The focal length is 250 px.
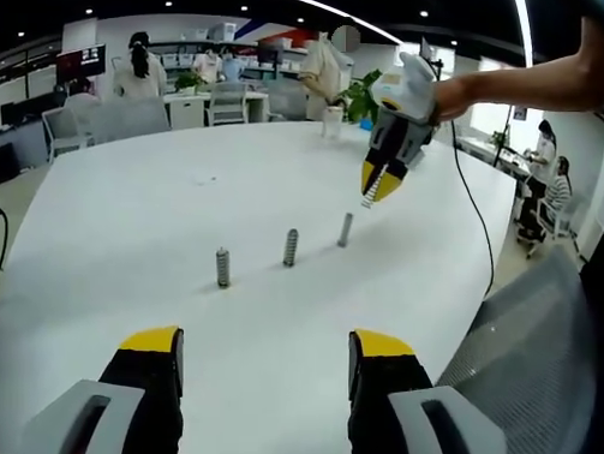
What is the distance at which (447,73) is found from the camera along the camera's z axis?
425.6cm

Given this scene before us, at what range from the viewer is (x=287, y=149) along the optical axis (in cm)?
86.2

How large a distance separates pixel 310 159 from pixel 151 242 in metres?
0.574

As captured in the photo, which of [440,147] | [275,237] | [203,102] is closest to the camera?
[275,237]

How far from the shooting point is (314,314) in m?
0.294

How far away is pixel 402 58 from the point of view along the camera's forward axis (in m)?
0.237

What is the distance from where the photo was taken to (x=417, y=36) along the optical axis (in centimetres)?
429.1

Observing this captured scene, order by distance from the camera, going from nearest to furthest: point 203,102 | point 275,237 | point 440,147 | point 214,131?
point 275,237
point 214,131
point 440,147
point 203,102

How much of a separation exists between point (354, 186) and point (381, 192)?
0.317 metres

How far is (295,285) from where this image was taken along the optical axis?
331mm

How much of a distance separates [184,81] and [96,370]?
3715mm

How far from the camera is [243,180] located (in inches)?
23.19

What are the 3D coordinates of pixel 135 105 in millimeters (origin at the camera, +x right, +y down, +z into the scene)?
(-839, -627, 982)

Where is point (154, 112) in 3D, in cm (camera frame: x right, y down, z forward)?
(-77.8, -61.7, 109.1)

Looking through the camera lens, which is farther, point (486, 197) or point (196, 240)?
point (486, 197)

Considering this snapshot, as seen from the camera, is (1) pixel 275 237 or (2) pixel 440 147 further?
(2) pixel 440 147

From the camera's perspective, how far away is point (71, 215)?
36.2cm

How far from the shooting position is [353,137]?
1214mm

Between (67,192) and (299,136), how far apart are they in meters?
0.922

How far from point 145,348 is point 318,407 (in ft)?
0.620

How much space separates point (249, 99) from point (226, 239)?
3.217 m

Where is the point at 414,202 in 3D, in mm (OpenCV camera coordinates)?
(300, -62, 623)

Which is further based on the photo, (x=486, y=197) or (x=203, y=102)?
(x=203, y=102)
